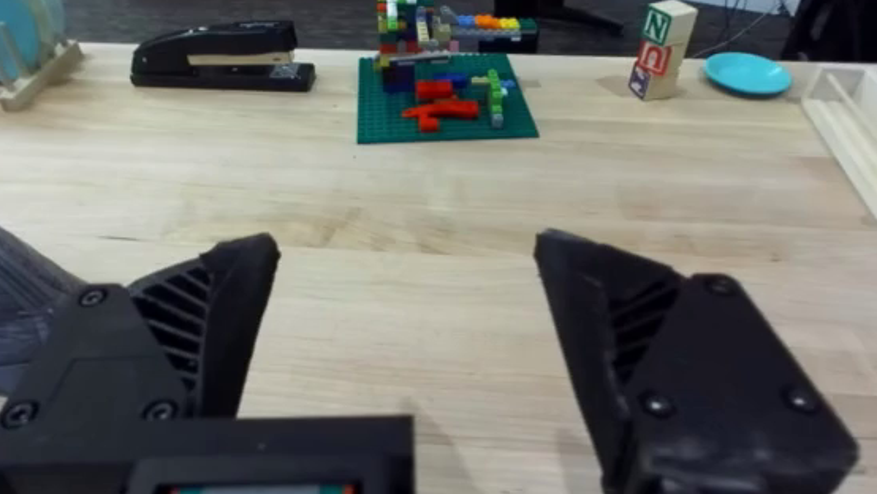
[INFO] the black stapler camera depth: 571mm
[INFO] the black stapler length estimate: 161mm
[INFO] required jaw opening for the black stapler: 61mm
